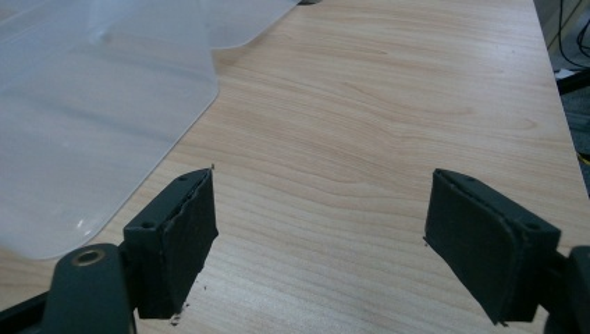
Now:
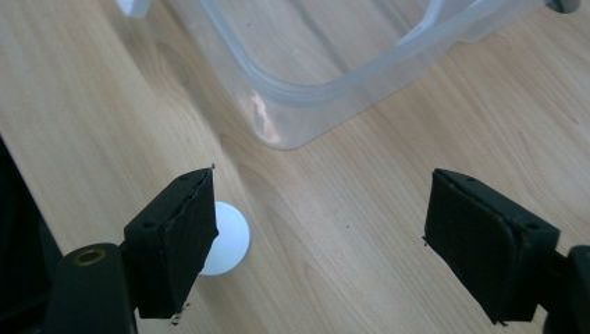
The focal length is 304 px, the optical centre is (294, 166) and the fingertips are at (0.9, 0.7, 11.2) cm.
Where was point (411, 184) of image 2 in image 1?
[263, 188]
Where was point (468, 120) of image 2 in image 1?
[289, 100]
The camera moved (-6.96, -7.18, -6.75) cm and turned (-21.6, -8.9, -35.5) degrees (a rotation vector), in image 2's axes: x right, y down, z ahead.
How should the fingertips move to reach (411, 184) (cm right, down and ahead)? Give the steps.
Same point in image 1: (263, 188)
Lens distortion: small
Without the rotation = (263, 188) rotated by (21.6, 8.9, 35.5) degrees = (336, 69)
Disparity in y = 69 - 184 = -115 px
Pixels from centre = 69 - 166 = -97 px
Depth = (focal length * move down - pixels from centre * move ahead) / disparity = (304 * (-7.18) - (-97) * (-6.75)) / (-115) = (-2182.72 - 654.75) / (-115) = -2837.47 / (-115) = 24.7 cm
Right of the camera = (x - centre x) * depth / focal length = (411 - 294) * 24.7 / 304 = 9.5 cm
Down from the camera = (y - centre y) * depth / focal length = (184 - 166) * 24.7 / 304 = 1.5 cm
Offset = (right, down, depth) - fingertips = (9.5, 1.5, 24.7) - (0.9, 0.7, 11.2) = (8.6, 0.8, 13.5) cm
Between the fingers? no
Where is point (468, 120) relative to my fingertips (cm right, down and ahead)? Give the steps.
Same point in image 1: (289, 100)
Lens distortion: small
Without the rotation = (289, 100) rotated by (21.6, 8.9, 35.5) degrees = (423, -5)
Disparity in y = -5 - 120 = -125 px
Pixels from centre = -5 - 166 = -171 px
Depth = (focal length * move down - pixels from centre * move ahead) / disparity = (304 * (-7.18) - (-171) * (-6.75)) / (-125) = (-2182.72 - 1154.25) / (-125) = -3336.97 / (-125) = 26.7 cm
Right of the camera ≈ 15.5 cm
Down from the camera ≈ -4.1 cm
Offset = (right, down, depth) - fingertips = (15.5, -4.1, 26.7) - (0.9, 0.7, 11.2) = (14.6, -4.8, 15.5) cm
Between the fingers? no
